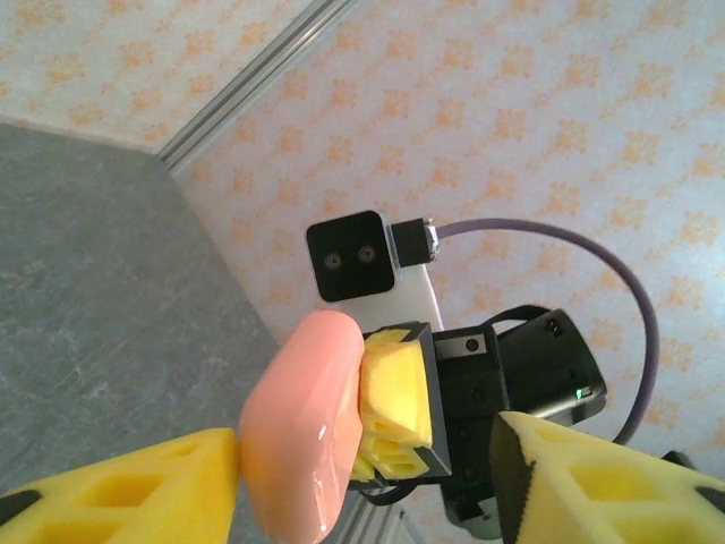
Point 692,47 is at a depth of 61.5 cm.
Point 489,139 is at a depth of 70.4 cm.
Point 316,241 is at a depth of 22.3 cm.
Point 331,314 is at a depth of 12.8 cm.
